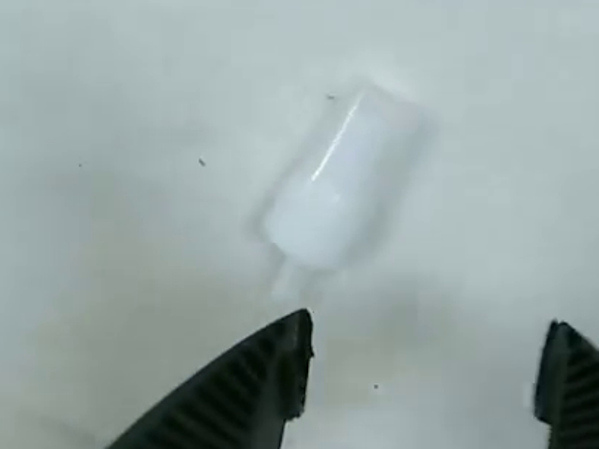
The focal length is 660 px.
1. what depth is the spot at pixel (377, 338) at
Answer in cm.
19.1
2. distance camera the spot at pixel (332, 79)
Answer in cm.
16.5
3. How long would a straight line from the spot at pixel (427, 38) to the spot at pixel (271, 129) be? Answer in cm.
4.5
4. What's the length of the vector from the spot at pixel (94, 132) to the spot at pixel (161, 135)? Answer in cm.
1.7
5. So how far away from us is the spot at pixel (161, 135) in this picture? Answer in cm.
17.5
